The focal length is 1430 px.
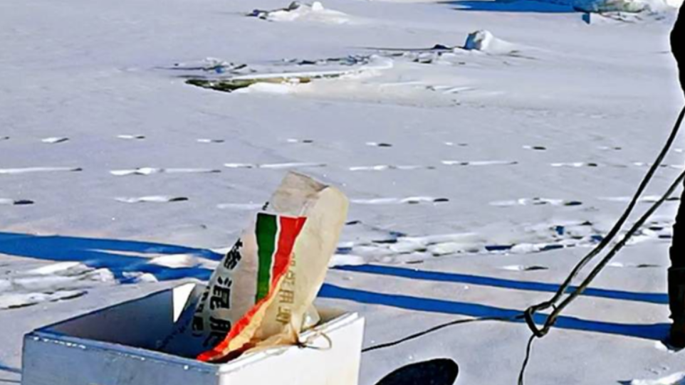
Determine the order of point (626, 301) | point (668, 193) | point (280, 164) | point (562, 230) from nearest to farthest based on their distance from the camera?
point (668, 193), point (626, 301), point (562, 230), point (280, 164)

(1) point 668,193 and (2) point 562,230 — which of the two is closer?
(1) point 668,193

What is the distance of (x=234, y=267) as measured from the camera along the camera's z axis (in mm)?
2840

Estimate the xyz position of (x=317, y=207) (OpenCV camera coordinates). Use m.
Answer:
(-0.05, 0.03, 2.74)

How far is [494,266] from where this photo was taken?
5700mm

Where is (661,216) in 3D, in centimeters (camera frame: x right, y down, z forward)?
(155, 12, 690)

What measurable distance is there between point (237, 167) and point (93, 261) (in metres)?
2.20

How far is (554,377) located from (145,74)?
24.3 ft

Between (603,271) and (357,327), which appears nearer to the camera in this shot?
(357,327)

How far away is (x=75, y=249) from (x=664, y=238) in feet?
8.47

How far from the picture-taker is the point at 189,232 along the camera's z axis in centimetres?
612

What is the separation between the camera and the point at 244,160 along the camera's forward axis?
791cm

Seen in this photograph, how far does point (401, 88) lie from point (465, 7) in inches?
333

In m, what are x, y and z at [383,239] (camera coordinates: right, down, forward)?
(0.17, 0.20, 6.10)

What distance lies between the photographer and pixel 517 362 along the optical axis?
436cm

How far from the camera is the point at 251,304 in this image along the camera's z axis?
2.81m

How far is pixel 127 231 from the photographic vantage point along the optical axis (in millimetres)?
6088

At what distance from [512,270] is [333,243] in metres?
2.96

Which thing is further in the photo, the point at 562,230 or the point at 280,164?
the point at 280,164

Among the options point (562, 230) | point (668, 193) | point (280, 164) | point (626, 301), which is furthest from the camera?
point (280, 164)

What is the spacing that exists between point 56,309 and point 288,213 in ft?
7.49

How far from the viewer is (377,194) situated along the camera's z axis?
7134 mm

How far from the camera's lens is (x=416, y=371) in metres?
3.23
